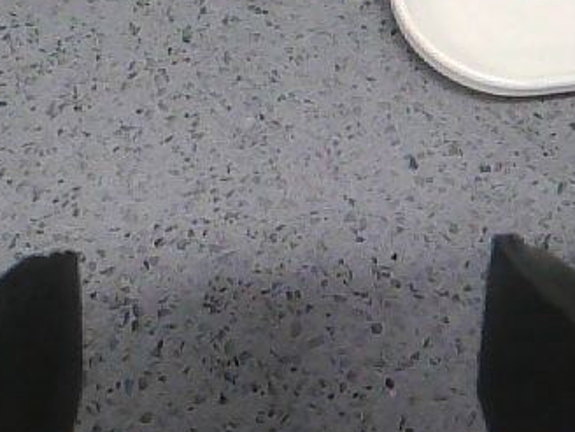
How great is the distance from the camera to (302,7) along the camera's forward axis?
254 mm

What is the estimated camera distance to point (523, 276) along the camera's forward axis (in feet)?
0.337

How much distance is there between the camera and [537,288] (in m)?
0.099

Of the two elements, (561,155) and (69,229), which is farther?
(561,155)

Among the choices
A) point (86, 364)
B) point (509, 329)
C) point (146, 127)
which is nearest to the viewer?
point (509, 329)

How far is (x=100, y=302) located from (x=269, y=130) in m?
0.064

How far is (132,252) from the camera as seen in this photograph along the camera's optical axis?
22.4 cm

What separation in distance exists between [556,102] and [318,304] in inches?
3.68

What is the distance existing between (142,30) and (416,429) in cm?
13.1

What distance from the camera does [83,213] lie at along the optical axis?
8.91 inches

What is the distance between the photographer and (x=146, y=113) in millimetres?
237

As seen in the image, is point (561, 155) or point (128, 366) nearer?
point (128, 366)

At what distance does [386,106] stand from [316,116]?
0.021 metres

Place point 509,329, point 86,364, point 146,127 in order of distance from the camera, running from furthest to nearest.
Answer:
point 146,127
point 86,364
point 509,329

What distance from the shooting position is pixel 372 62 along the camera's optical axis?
249 millimetres

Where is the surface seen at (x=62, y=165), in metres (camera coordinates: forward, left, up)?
(0.230, 0.060, 0.013)

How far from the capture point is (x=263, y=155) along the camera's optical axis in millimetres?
236

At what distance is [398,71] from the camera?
24.9 centimetres

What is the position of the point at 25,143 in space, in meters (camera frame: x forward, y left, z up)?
(0.231, 0.070, 0.020)

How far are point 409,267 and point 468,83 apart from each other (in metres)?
0.055

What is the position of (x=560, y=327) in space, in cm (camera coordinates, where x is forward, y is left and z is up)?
(9.3, -2.8, -1.1)

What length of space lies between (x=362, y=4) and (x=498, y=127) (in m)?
0.055
